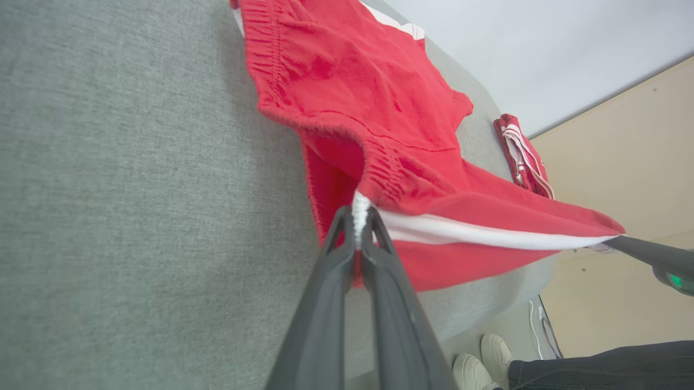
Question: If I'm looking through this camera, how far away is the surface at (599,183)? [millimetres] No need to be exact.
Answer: That's 1047mm.

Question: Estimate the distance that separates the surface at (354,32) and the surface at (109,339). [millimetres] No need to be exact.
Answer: Estimated: 268mm.

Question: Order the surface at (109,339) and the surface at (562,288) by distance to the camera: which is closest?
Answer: The surface at (109,339) is nearer the lens.

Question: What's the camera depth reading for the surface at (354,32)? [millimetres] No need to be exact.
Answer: Depth: 234mm.

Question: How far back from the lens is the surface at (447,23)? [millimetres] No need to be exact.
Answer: Close to 658mm.

